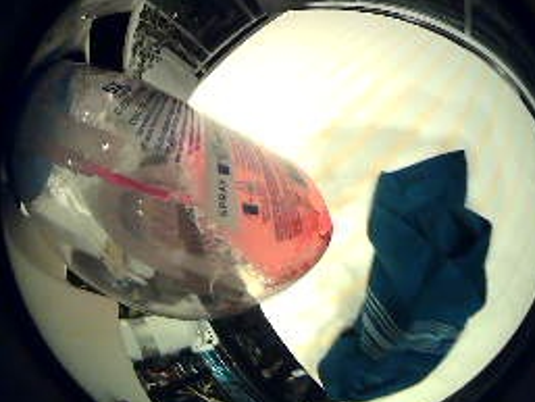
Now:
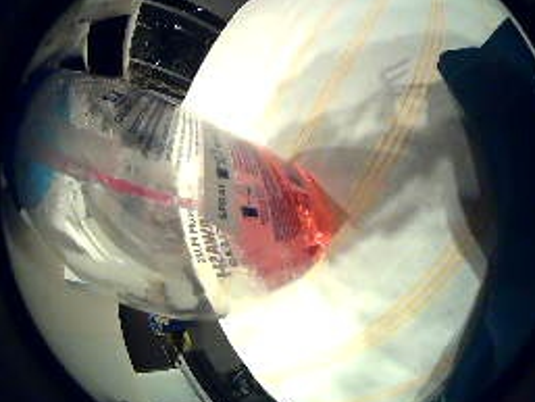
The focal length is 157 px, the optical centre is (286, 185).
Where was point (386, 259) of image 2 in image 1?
[344, 226]
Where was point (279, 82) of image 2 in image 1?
[318, 138]
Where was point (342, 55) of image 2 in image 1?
[353, 143]
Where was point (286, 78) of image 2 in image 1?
[322, 138]
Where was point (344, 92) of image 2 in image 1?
[346, 163]
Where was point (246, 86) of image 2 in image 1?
[294, 123]
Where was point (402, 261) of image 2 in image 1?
[349, 228]
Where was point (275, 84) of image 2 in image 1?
[315, 137]
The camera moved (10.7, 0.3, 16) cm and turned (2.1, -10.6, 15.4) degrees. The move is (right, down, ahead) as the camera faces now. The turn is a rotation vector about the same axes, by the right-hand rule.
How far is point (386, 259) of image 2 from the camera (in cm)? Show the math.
Match in image 1: (344, 226)
Lens distortion: too large to triangulate
Depth by eye ~ 7.3 cm
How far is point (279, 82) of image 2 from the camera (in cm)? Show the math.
Match in image 1: (318, 138)
Lens distortion: too large to triangulate
Depth by eye ~ 15.8 cm
